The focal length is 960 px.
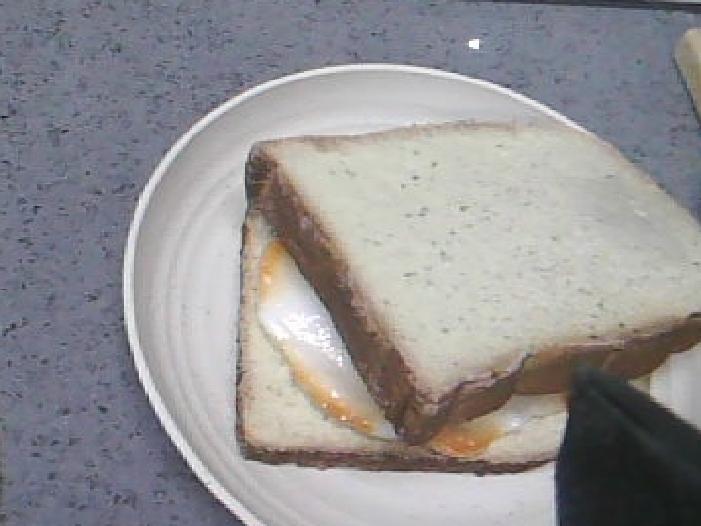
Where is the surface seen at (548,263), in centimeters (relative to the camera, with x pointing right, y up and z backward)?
(6.0, 0.0, -29.9)

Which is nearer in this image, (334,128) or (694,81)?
(334,128)

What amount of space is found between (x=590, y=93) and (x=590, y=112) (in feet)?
0.036

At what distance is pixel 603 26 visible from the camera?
439 millimetres

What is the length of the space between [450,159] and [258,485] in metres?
0.122

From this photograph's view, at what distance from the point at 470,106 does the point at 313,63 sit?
6.9cm

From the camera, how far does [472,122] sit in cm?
33.8

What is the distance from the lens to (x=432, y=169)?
0.315 m

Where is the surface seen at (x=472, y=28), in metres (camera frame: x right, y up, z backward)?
(0.053, 0.102, -0.421)

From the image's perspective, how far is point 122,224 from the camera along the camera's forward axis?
1.080 ft

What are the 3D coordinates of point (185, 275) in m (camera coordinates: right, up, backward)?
(-0.055, -0.004, -0.315)

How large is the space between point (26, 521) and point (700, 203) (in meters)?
0.275

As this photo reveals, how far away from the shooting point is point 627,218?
12.75 inches

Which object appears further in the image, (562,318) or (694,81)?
(694,81)

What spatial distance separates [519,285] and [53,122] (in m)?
0.179

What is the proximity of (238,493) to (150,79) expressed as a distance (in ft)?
0.571

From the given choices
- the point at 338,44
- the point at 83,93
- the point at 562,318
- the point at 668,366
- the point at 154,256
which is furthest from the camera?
the point at 338,44

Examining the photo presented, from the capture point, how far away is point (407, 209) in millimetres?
296

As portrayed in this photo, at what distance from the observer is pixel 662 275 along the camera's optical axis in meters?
0.310

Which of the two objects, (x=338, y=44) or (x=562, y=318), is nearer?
(x=562, y=318)

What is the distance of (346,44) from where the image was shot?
401mm

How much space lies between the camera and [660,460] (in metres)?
0.091

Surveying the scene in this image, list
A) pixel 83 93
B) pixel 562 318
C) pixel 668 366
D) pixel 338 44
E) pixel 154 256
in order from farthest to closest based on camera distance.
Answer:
pixel 338 44 > pixel 83 93 > pixel 668 366 > pixel 154 256 > pixel 562 318
